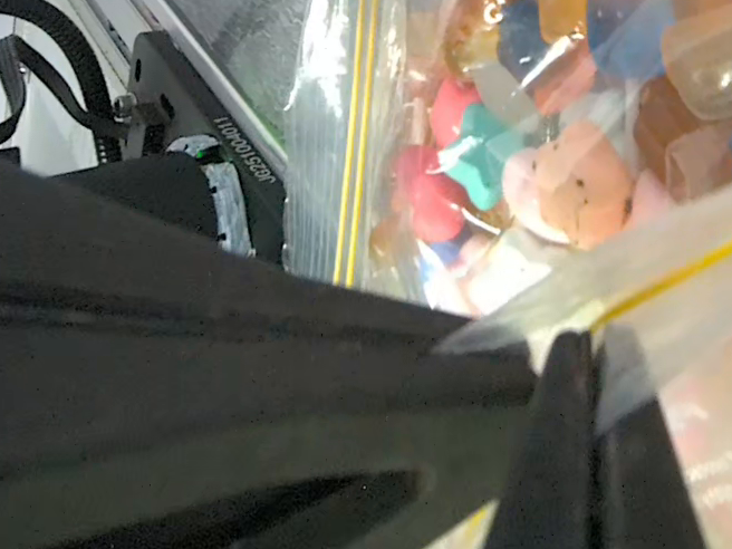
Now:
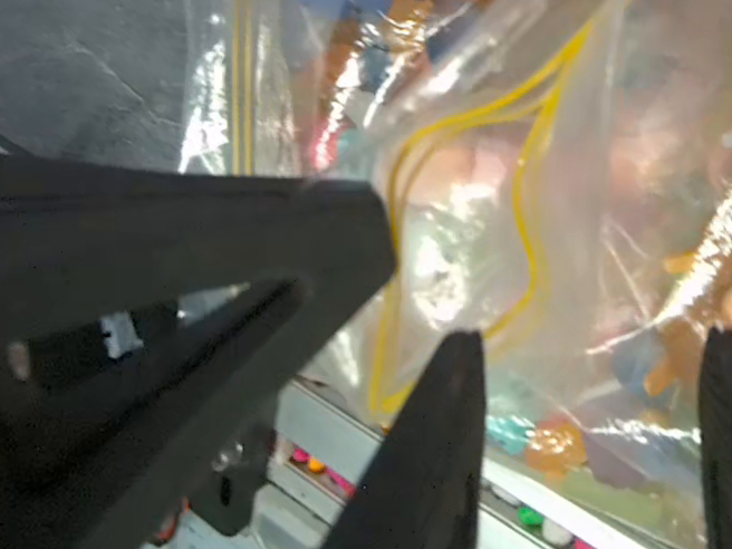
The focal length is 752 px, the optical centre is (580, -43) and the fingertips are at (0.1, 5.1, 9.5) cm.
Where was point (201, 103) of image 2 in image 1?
[324, 19]
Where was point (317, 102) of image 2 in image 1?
[444, 51]
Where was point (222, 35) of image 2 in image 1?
out of view
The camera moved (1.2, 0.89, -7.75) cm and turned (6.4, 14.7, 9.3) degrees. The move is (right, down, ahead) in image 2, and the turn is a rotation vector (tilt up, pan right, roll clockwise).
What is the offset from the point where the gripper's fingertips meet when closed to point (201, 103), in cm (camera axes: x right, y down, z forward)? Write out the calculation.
Same point in image 1: (324, 19)
Lens distortion: small
Corrected for the turn = (324, 19) rotated by (-6.4, -14.7, -9.3) degrees = (99, 184)
Shift in x = 99 - 201 = -102 px
Pixels from centre = 99 - 580 = -481 px
Depth = (focal length × move right - pixels from centre × move ahead) / shift = (752 × 1.2 - (-481) × (-7.75)) / (-102) = (902.4 - 3727.75) / (-102) = -2825.35 / (-102) = 27.7 cm
Right of the camera ≈ -14.0 cm
Down from the camera ≈ 5.0 cm
From the fingertips = (right, down, depth) - fingertips = (-14.0, 5.0, 27.7) - (0.1, 5.1, 9.5) = (-14.1, -0.1, 18.2) cm
If I closed now, would that point be between the fingertips? no
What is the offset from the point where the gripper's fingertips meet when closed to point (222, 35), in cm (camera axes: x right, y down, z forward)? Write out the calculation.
Same point in image 1: out of view, so can't triangulate
Depth ≈ 27.3 cm
Right of the camera ≈ -13.0 cm
Down from the camera ≈ 2.6 cm
From the fingertips = (right, down, depth) - fingertips = (-13.0, 2.6, 27.3) - (0.1, 5.1, 9.5) = (-13.1, -2.5, 17.8) cm
If I closed now, would that point be between the fingertips? no
